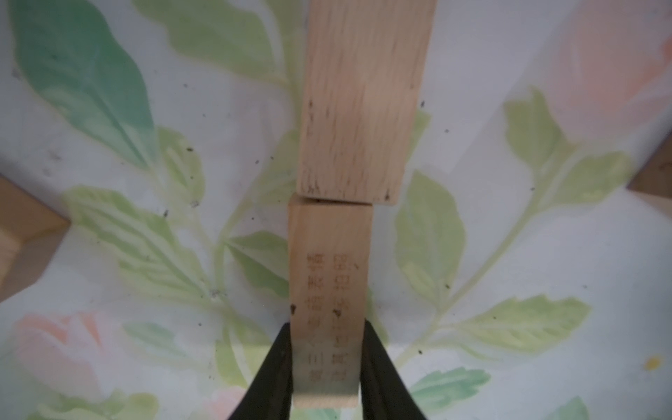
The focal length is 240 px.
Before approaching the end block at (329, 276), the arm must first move 0.0 cm to the right and 3.7 cm up.
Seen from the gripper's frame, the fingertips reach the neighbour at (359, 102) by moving 0.8 cm to the right, 8.2 cm up and 0.1 cm forward.
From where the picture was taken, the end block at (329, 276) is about 7.2 cm away.
